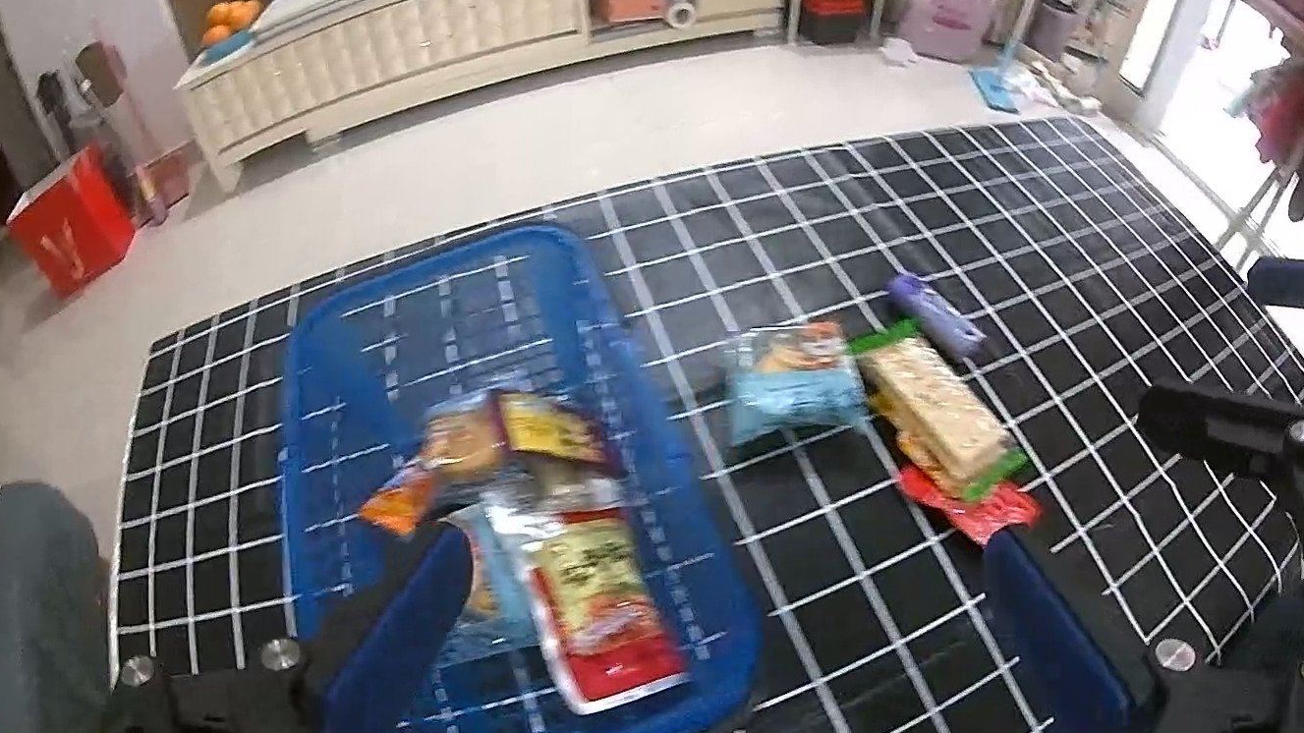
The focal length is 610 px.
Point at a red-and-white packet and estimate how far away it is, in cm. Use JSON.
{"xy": [606, 603], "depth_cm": 27.6}
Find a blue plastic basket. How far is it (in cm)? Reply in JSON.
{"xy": [439, 259], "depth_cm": 29.4}
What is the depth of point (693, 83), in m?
1.486
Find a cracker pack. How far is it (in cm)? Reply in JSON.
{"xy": [940, 412], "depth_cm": 37.3}
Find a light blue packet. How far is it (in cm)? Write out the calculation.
Position in the image: (788, 382)
Opposite edges: (726, 391), (858, 370)
Span in pixels = √((858 − 726)² + (391 − 370)²) = 134 px
Real span ≈ 8.4 cm
Distance = focal length × real span / span in pixels = 610 × 8.4 / 134 = 38.2 cm
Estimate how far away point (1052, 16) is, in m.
1.732
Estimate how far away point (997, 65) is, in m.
1.666
